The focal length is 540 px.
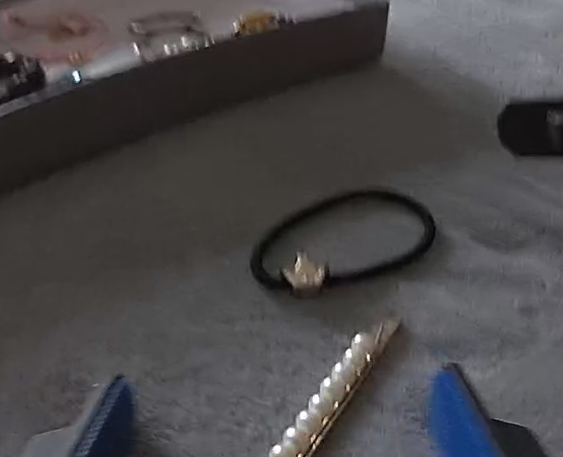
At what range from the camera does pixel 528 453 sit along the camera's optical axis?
0.079 metres

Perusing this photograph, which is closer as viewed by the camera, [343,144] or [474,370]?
[474,370]

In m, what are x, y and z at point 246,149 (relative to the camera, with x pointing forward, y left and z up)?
(0.212, 0.014, 0.032)

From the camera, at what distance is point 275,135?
0.219m

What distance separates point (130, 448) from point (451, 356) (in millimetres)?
84

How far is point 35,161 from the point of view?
0.633ft

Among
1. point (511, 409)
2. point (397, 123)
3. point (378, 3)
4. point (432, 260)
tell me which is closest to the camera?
point (511, 409)

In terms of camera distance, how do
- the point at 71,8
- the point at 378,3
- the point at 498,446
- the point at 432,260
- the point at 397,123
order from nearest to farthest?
1. the point at 498,446
2. the point at 432,260
3. the point at 397,123
4. the point at 378,3
5. the point at 71,8

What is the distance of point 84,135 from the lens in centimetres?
20.1

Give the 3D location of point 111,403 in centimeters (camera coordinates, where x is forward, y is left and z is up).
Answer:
(10.2, 3.5, -3.6)

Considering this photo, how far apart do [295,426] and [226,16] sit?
282mm

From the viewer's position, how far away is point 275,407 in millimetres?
125

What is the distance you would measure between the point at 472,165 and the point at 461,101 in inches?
2.09

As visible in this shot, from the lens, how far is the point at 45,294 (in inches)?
6.03

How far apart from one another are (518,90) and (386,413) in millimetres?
201

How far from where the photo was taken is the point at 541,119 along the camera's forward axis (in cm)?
14.6

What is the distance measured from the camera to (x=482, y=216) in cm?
18.2

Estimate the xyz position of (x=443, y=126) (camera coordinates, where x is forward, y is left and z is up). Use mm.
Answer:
(226, -71, 45)

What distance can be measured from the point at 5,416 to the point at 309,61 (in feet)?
0.662

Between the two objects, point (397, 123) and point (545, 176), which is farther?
point (397, 123)

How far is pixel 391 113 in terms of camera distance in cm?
23.3

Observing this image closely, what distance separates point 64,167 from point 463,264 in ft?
0.507
